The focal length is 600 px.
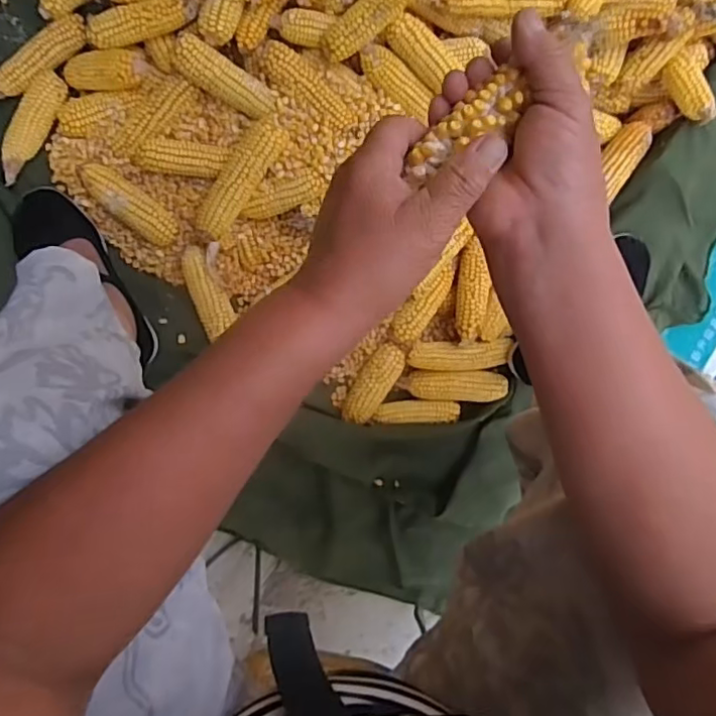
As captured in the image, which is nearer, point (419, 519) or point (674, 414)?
point (674, 414)

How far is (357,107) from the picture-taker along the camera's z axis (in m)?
0.692

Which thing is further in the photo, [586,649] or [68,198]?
[68,198]

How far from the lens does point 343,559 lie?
84.7 cm

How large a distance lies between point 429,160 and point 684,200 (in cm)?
63.8

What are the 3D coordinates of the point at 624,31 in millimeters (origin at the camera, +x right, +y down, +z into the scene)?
(337, -413, 715)

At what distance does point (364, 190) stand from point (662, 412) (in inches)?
7.21

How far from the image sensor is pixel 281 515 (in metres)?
0.817

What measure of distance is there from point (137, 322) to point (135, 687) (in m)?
0.437

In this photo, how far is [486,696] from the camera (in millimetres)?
428

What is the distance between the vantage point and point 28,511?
274 millimetres

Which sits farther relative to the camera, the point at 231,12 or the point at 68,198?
the point at 68,198

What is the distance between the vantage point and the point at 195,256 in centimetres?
72.7

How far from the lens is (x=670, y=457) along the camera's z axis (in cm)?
30.0

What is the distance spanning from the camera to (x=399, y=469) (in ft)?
2.822

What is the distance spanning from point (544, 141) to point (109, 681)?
1.207 ft

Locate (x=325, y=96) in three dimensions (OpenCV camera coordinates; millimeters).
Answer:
(-40, -315, 683)

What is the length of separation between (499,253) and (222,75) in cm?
49.1

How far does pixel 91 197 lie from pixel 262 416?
0.568 m

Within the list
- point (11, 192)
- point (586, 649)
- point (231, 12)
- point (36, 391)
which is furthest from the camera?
point (11, 192)

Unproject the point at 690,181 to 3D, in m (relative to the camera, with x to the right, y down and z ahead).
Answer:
(0.451, -0.244, 0.797)

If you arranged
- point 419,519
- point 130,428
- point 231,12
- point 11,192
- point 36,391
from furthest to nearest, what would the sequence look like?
point 419,519, point 11,192, point 231,12, point 36,391, point 130,428

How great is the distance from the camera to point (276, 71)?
0.678 meters
